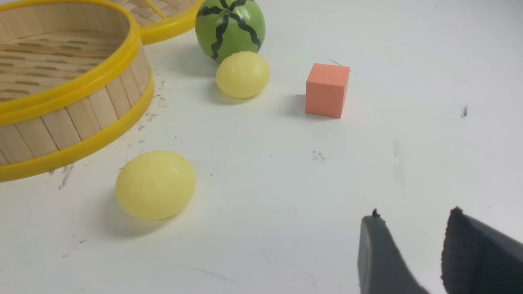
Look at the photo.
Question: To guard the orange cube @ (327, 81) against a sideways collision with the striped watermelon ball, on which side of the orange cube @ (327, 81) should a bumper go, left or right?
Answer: left

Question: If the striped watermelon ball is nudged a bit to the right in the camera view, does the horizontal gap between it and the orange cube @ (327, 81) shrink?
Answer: yes

